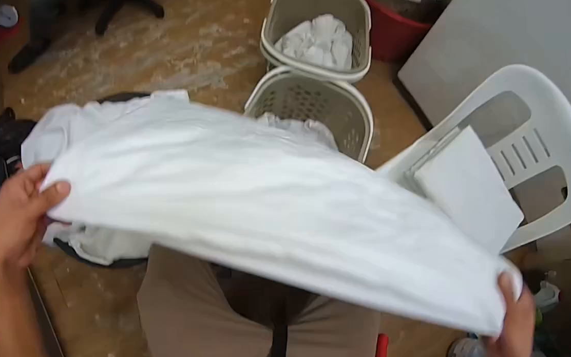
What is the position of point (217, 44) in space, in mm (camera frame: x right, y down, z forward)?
(-282, -595, 1280)

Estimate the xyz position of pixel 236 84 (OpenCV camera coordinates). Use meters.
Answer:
(-0.186, -0.376, 1.211)

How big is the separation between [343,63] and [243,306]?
0.825 metres

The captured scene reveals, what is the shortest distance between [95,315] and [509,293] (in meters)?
1.126

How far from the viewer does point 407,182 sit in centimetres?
64.4

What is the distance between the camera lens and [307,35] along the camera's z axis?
101.3 centimetres

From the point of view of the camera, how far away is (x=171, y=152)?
1.082ft

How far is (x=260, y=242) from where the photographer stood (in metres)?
0.268

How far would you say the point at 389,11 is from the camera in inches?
43.24

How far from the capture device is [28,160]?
54.9cm

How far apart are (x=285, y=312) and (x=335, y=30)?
38.02 inches

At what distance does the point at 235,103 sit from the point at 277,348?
92.9cm

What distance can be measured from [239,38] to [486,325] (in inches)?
53.86

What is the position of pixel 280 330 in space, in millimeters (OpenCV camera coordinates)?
(-4, 256, 493)

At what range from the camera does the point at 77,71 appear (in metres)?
1.118

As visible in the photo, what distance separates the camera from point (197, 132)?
1.286 ft

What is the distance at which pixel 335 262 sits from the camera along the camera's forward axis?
0.268 meters
